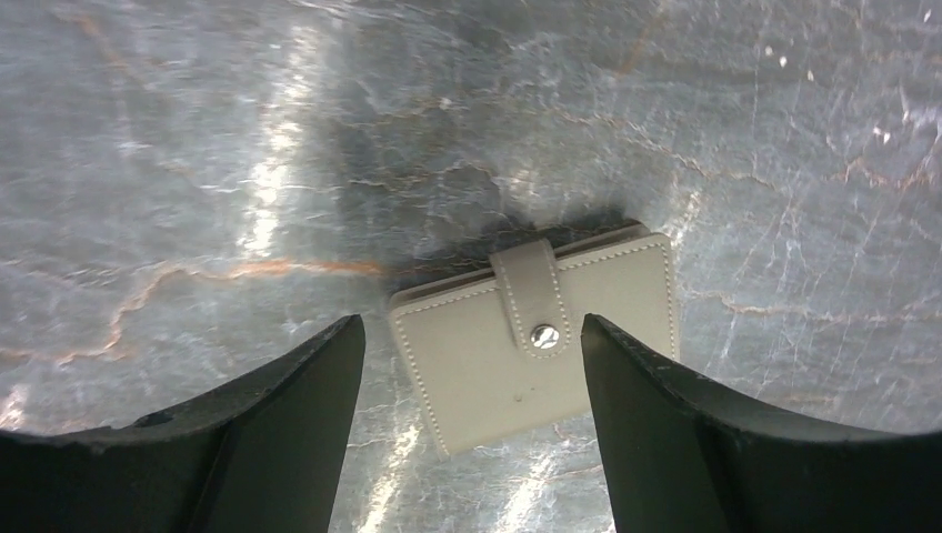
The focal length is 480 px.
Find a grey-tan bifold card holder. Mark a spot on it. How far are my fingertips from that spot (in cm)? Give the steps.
Where the fingertips would meet: at (472, 328), depth ≈ 14.9 cm
Grey-tan bifold card holder: at (489, 322), depth ≈ 17.5 cm
Forward = object depth - fingertip depth = 17.5 - 14.9 = 2.6 cm
Right of the fingertips ≈ 0.6 cm
Down from the fingertips ≈ 0.1 cm
Total distance = sqrt(forward^2 + right^2 + down^2) = sqrt(2.6^2 + 0.6^2 + 0.1^2) = 2.7 cm
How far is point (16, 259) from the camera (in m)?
0.157
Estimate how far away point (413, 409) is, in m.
0.206
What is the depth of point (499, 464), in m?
0.227
